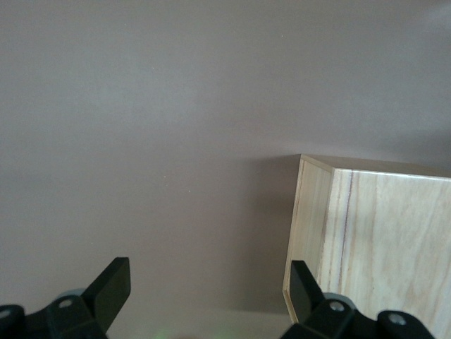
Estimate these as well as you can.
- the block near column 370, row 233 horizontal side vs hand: right
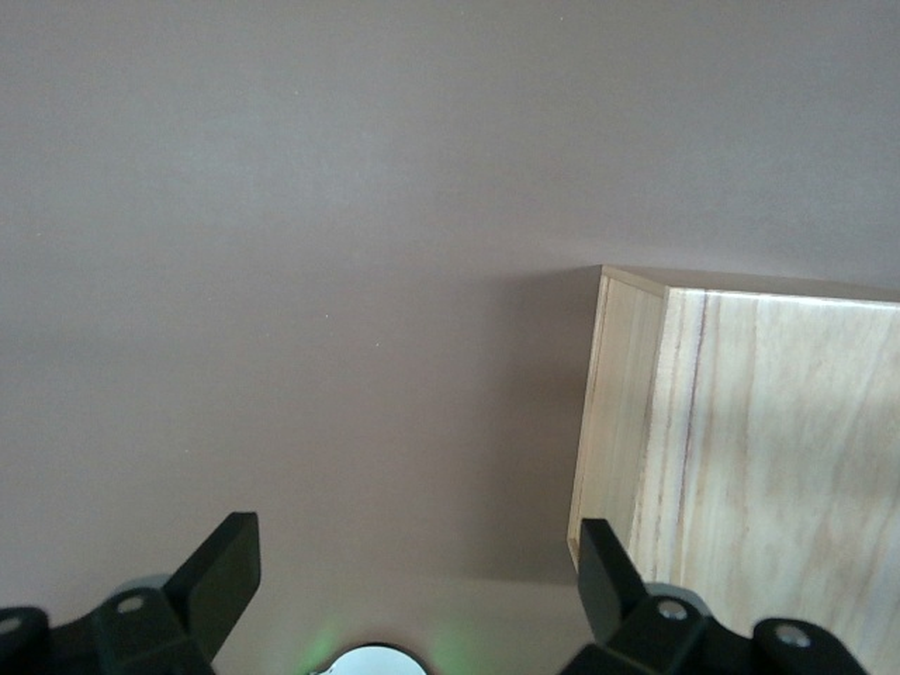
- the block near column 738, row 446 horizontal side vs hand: right
